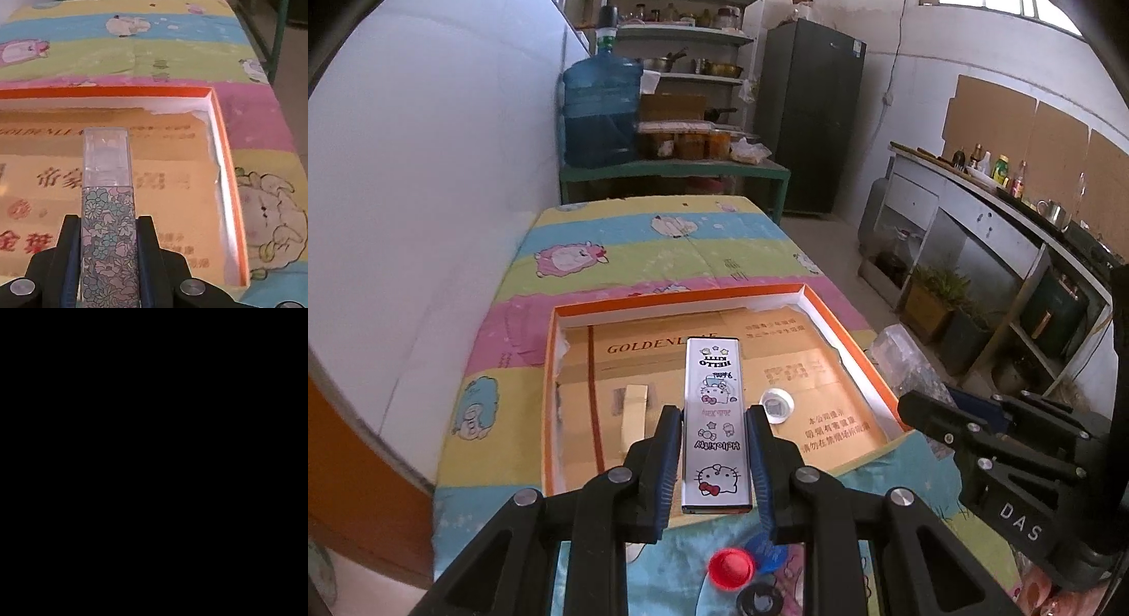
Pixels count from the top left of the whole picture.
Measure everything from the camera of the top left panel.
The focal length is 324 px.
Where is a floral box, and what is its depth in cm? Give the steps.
Pixel: (109, 233)
Endpoints: (81, 228), (135, 228)
Size in pixels = 135 - 81 = 54 px
Physical size ≈ 1.9 cm
Depth = focal length · physical size / size in pixels = 324 · 1.9 / 54 = 11.4 cm
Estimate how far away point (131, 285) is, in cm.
9.8
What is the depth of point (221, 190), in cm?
27.2
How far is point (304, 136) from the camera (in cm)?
104.4
